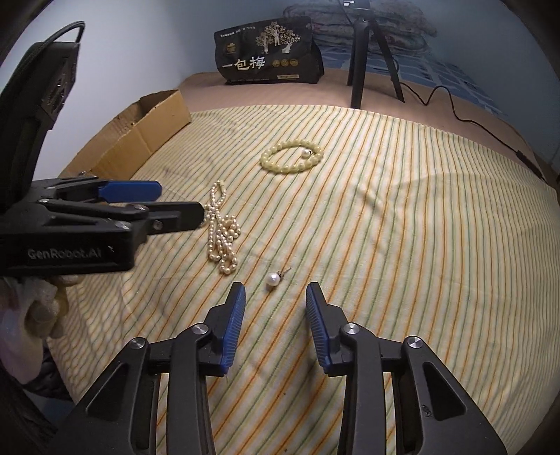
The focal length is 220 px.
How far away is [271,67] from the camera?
0.34 meters

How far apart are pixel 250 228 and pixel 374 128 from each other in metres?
0.19

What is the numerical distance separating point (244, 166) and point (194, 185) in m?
0.06

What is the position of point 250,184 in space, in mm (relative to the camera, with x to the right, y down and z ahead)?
(-23, -44, 193)

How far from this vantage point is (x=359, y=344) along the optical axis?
66 millimetres

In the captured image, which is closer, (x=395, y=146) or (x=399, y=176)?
(x=399, y=176)

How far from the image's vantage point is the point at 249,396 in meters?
0.10

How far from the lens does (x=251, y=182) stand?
0.639 feet

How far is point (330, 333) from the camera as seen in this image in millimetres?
74

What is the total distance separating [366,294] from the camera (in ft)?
0.40

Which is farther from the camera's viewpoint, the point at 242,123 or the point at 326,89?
the point at 326,89

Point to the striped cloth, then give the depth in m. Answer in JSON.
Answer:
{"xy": [403, 217], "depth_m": 0.146}

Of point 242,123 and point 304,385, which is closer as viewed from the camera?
point 304,385

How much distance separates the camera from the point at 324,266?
139 mm

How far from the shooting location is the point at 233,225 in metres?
0.17

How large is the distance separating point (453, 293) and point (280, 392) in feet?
0.43

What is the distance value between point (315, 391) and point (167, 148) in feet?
1.09

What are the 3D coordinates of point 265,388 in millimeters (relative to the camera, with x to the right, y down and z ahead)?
(-6, 90, 102)
